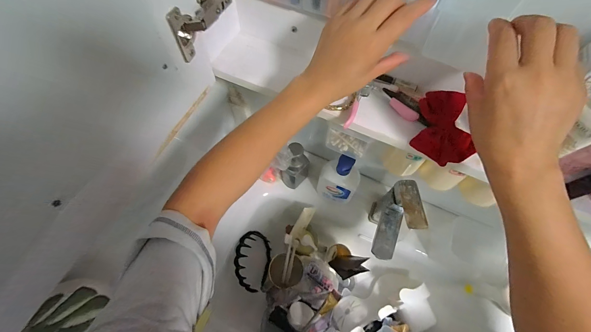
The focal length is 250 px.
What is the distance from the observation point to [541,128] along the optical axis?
20.8 centimetres

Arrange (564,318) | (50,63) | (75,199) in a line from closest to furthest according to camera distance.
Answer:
(50,63), (564,318), (75,199)

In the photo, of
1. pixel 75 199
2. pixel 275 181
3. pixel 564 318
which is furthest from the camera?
pixel 275 181

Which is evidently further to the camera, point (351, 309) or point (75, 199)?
point (351, 309)

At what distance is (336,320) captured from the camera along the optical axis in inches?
25.68

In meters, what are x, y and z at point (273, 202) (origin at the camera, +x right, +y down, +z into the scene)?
(-0.057, 0.098, 0.674)

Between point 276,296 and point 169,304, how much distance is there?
18.14 inches

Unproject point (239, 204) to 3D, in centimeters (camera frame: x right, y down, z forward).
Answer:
(-14.2, 9.6, 64.1)

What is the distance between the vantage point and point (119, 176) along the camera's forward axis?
11.99 inches

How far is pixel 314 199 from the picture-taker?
2.306ft

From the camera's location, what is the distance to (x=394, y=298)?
67.5 centimetres

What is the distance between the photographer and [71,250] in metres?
0.275

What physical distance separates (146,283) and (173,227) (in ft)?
0.183

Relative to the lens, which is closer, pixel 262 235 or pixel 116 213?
pixel 116 213

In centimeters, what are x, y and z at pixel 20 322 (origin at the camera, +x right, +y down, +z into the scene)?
(-27.2, 15.5, 25.1)

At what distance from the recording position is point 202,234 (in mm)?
275

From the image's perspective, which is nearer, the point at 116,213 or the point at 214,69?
the point at 116,213

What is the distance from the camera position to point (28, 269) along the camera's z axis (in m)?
0.239

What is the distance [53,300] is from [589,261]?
562mm

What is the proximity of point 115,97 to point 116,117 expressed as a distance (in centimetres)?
2.3

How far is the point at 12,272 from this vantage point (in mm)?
225

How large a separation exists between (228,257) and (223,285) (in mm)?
64

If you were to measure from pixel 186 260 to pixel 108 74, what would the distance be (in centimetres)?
20.2
